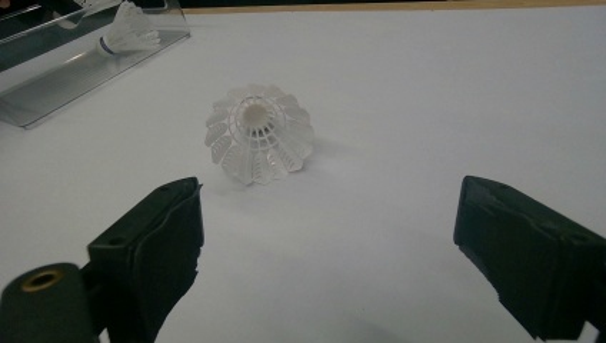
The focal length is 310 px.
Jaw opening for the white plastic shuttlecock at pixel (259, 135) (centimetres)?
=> 6.2
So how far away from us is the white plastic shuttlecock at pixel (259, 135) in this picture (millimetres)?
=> 193
